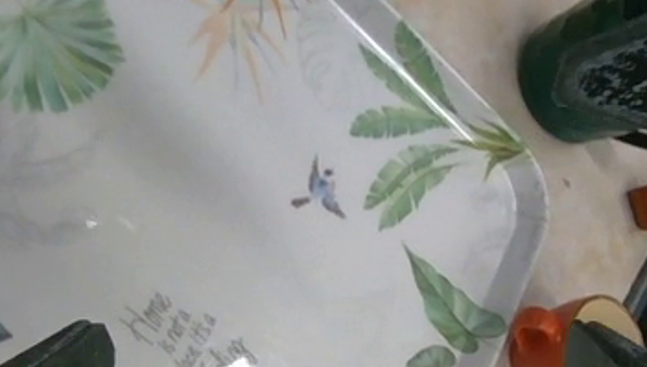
The distance between the lens and the surface at (82, 83) is 0.352 m.
The camera is separated from the surface at (629, 347) by 0.125 m.
Looking through the camera, the surface at (76, 340) is about 0.131 m away.
Measured from the camera, the closer of the surface at (596, 52) and the surface at (54, 102) is the surface at (596, 52).
The surface at (50, 83) lies at roughly 0.344 m from the camera.
From the viewpoint of this photo, the surface at (28, 85) is 0.339 m away.
